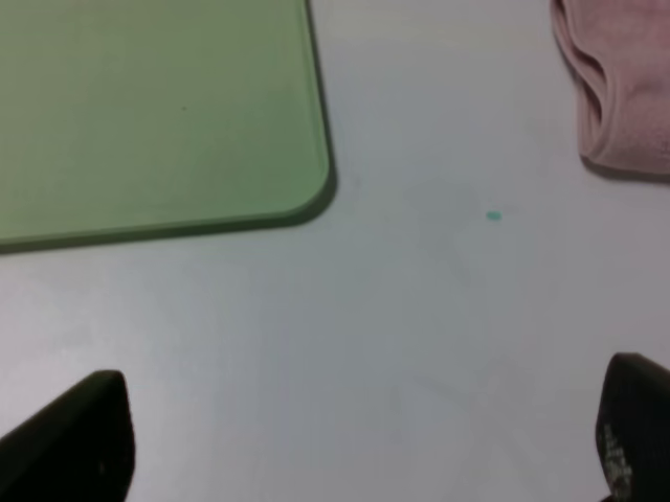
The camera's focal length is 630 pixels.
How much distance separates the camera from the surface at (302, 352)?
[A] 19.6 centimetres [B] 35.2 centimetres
[B]
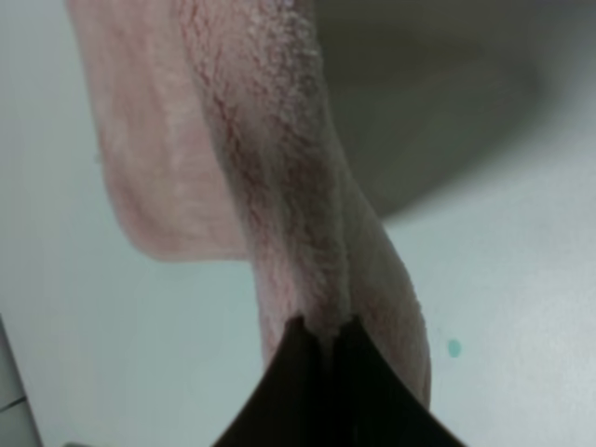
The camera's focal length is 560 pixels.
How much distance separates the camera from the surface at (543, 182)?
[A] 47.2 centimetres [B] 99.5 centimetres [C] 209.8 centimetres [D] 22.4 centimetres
[D]
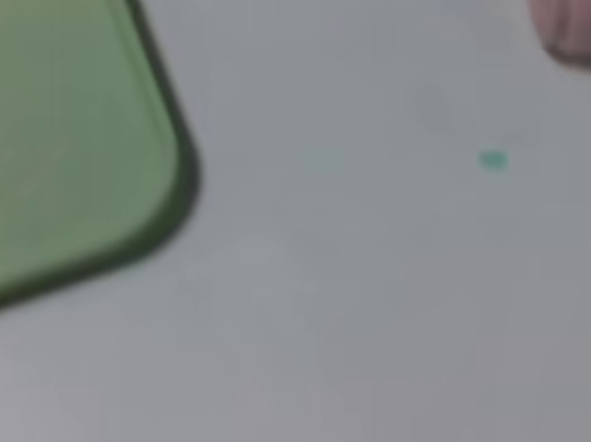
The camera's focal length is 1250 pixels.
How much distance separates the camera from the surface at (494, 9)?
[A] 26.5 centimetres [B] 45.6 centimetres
[B]
